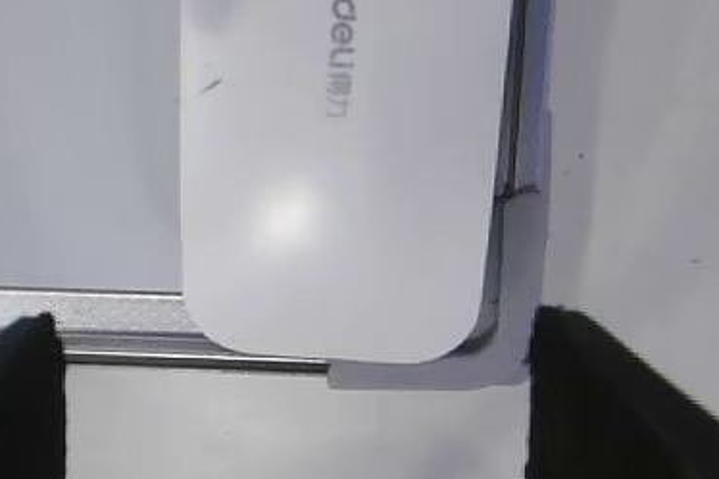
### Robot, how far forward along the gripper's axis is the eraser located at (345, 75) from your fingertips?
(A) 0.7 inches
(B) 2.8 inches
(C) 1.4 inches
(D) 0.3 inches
B

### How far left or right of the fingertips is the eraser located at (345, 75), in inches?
right: 0.5 inches

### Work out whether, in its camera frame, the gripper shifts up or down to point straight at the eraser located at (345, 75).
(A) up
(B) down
A

